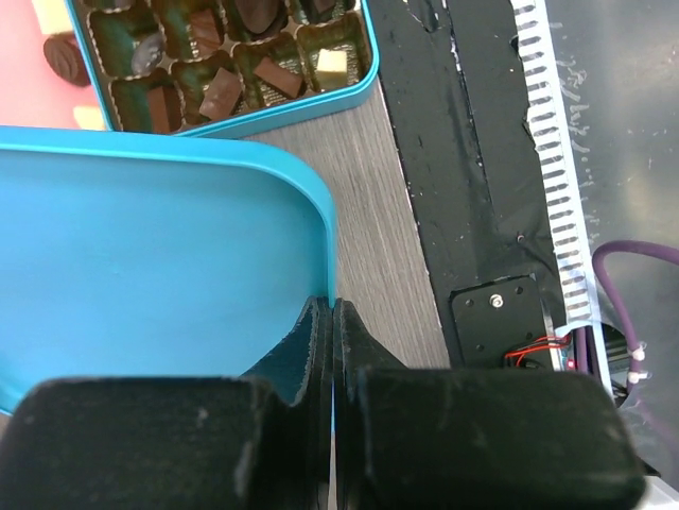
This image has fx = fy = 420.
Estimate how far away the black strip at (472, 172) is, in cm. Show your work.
True size: about 10.0 cm
Opposite edges: (408, 183), (538, 161)
Size in the image = sqrt((538 - 408)^2 + (183 - 161)^2) = 132 px
Depth = focal length * true size / size in the image = 420 * 10.0 / 132 = 31.8 cm
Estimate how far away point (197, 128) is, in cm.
26.8
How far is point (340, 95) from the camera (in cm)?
26.3
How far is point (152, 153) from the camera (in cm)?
9.8
